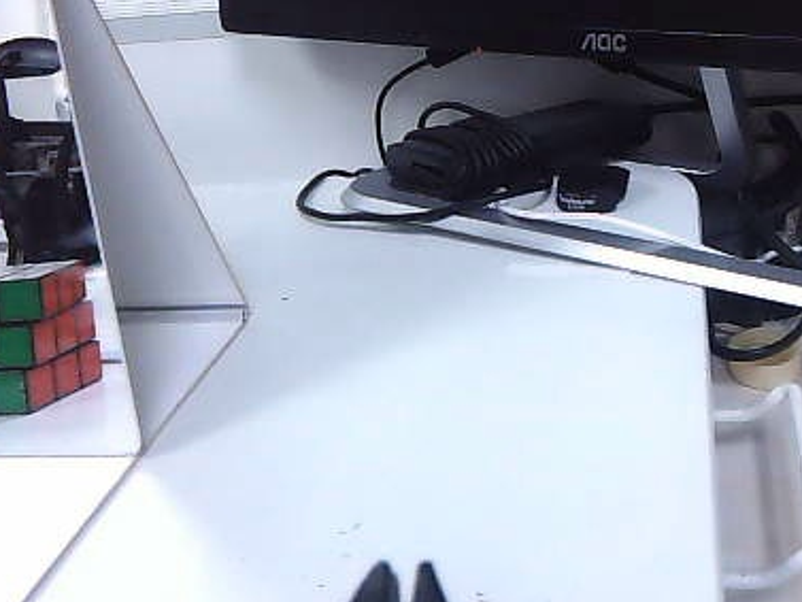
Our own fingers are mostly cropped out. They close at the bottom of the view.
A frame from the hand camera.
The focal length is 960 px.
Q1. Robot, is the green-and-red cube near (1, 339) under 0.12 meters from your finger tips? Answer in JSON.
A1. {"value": false}

